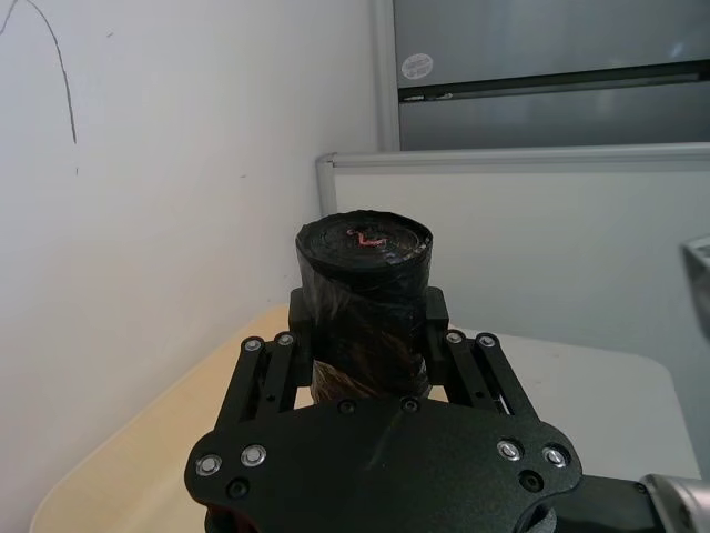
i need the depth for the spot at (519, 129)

Around 97.0 centimetres

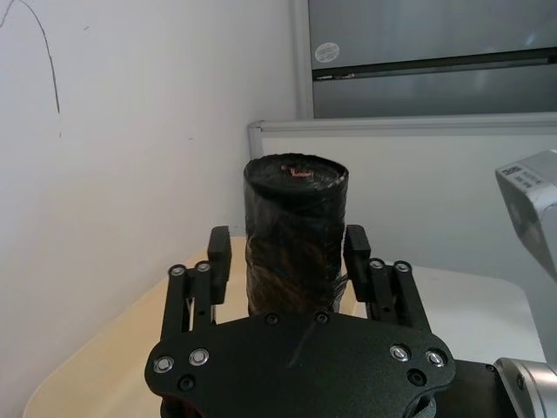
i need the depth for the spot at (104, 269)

Around 47.3 centimetres

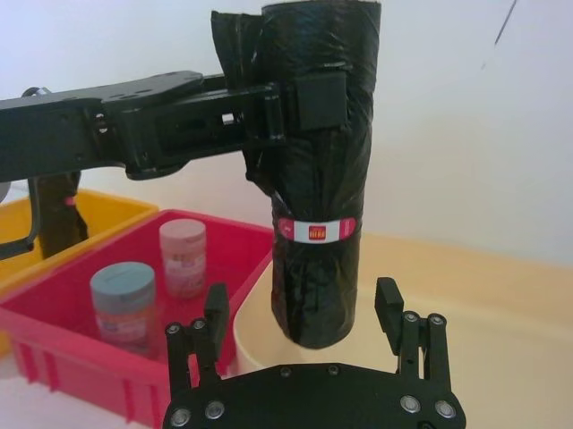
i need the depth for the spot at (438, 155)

Around 44.1 centimetres

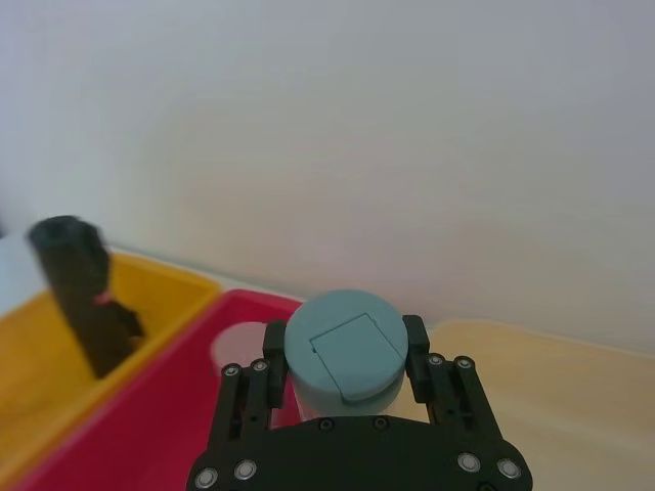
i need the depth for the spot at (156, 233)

Around 56.4 centimetres

